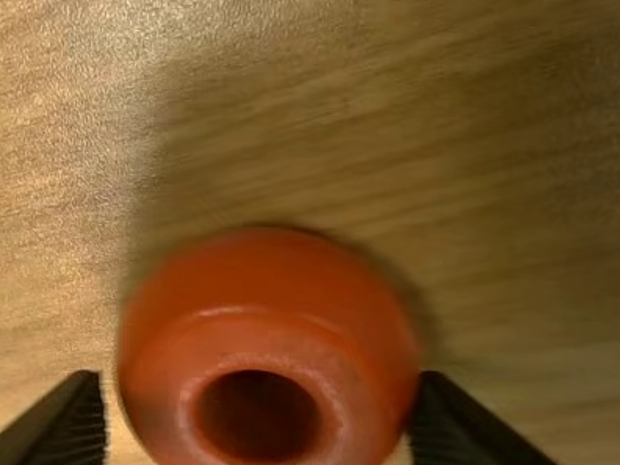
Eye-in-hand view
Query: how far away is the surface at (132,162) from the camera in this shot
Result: I'd estimate 86 millimeters.
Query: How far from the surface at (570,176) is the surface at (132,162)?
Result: Estimated: 60 millimeters.
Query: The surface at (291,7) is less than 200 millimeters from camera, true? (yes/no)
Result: yes
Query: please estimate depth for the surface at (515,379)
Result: Maybe 103 millimeters.
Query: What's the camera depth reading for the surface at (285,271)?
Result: Looks like 79 millimeters.
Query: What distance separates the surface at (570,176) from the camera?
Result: Estimated at 84 millimeters.
